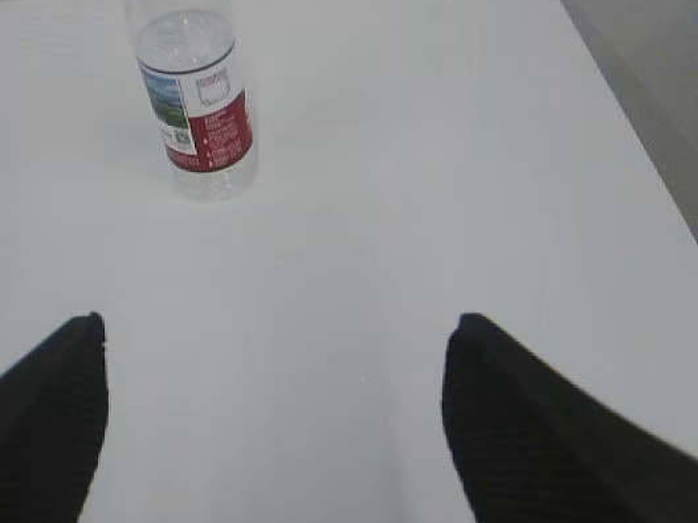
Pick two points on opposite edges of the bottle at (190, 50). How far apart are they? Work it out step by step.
Physical size ≈ 5.8 cm
Endpoints: (138, 60), (234, 42)
Size in pixels = sqrt((234 - 138)^2 + (60 - 42)^2) = 98 px
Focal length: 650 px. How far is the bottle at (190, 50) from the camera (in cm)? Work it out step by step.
Depth = focal length * physical size / size in pixels = 650 * 5.8 / 98 = 38.5 cm
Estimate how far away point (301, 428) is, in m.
0.365
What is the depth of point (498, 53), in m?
0.557
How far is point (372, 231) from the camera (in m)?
0.449
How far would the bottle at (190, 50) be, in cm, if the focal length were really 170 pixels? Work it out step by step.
Depth = focal length * physical size / size in pixels = 170 * 5.8 / 98 = 10.1 cm
